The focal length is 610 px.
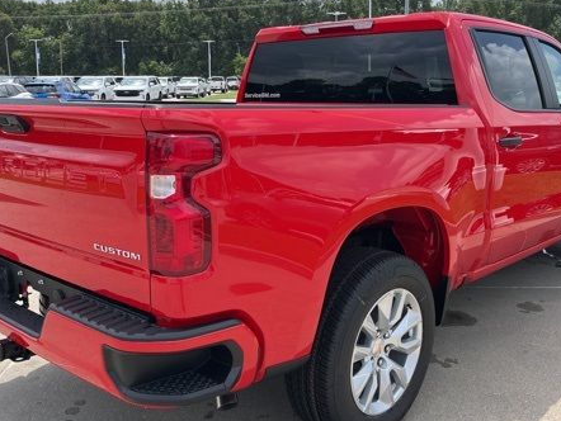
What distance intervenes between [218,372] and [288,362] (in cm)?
30

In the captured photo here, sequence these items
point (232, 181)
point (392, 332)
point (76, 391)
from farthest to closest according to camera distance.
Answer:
point (76, 391), point (392, 332), point (232, 181)

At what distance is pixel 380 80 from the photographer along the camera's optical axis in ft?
12.1

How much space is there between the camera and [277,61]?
4176mm

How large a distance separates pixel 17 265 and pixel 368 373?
1.65m

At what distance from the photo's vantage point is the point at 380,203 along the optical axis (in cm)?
257

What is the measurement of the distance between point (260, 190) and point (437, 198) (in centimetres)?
113

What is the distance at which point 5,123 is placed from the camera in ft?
8.41

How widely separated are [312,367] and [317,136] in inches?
37.7

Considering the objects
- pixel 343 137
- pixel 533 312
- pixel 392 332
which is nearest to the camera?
pixel 343 137

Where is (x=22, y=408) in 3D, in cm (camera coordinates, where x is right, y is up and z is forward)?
(-133, -102, 322)

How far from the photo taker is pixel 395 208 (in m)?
2.76

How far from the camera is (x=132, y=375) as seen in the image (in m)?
2.10

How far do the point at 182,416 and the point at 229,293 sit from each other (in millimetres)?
1287

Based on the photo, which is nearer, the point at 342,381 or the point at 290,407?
the point at 342,381

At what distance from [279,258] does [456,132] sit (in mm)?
1333

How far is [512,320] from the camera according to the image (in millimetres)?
4256

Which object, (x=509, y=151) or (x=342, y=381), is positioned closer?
(x=342, y=381)

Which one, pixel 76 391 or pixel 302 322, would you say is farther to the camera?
pixel 76 391

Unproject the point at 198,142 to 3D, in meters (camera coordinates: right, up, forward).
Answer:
(-0.27, 0.22, 1.99)

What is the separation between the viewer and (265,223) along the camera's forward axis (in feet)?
7.06

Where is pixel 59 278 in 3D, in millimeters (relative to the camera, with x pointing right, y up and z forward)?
(-899, -275, 2518)

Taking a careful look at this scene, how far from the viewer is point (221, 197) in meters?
2.03
